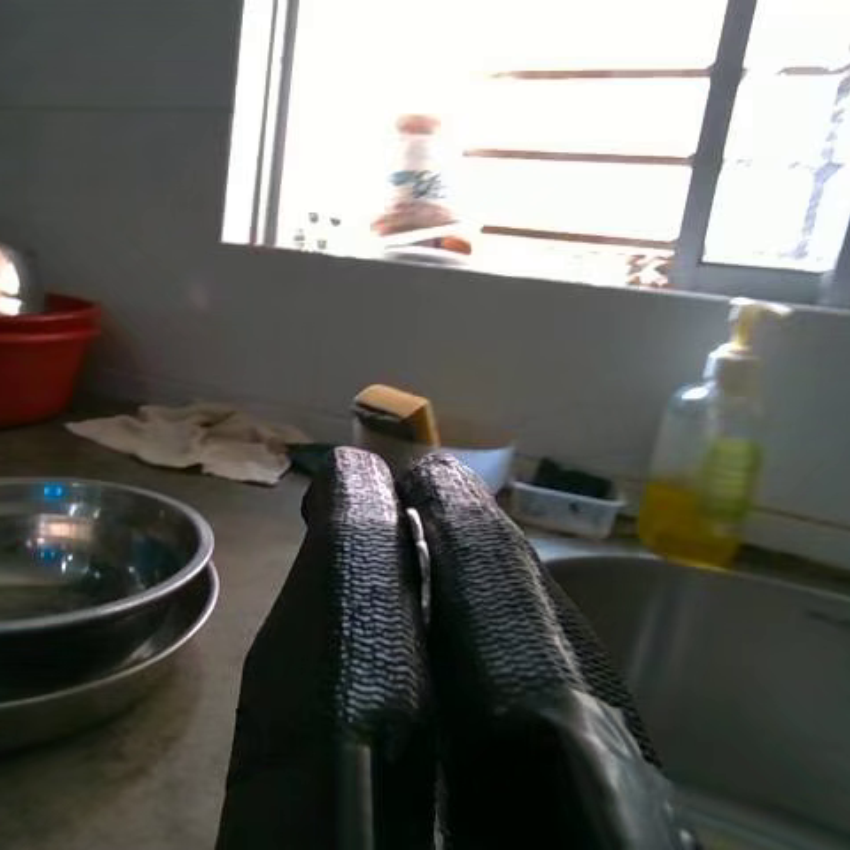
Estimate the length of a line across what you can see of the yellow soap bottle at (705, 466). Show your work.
True size ~ 19.7 cm
Edges: (684, 562), (743, 299)
Apparent size = sqrt((743 - 684)**2 + (562 - 299)**2) = 270 px
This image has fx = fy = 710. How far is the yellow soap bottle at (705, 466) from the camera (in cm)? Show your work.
Distance = focal length * true size / apparent size = 710 * 19.7 / 270 = 51.8 cm
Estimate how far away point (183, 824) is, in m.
0.227
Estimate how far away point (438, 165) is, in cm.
82.6
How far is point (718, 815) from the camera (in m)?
0.517
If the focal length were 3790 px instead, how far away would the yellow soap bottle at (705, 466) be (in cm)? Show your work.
Distance = focal length * true size / apparent size = 3790 * 19.7 / 270 = 276.5 cm
